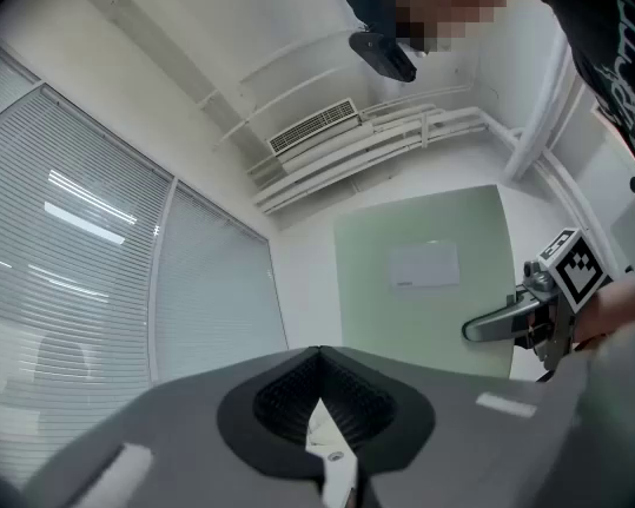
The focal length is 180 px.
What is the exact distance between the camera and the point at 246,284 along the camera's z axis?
142.8 centimetres

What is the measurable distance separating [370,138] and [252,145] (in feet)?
5.254

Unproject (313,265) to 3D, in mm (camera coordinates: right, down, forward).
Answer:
(-43, 138, 2085)

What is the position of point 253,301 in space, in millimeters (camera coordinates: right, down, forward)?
(-537, 391, 1423)

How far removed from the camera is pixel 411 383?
0.190 ft

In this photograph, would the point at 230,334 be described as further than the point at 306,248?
No

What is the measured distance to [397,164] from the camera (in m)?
2.319

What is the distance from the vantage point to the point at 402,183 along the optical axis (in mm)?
2146

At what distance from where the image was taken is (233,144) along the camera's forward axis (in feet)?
7.127

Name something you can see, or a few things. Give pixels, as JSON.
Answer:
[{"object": "white label", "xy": [424, 266]}]

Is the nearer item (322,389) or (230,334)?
(322,389)

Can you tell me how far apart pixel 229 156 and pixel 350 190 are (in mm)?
1645

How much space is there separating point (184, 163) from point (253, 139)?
1.346m

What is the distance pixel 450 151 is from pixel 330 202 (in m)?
2.029

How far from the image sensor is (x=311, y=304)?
1873 millimetres

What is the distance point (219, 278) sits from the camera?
1.170m

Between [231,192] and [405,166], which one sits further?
[405,166]

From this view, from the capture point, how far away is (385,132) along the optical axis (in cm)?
187.1
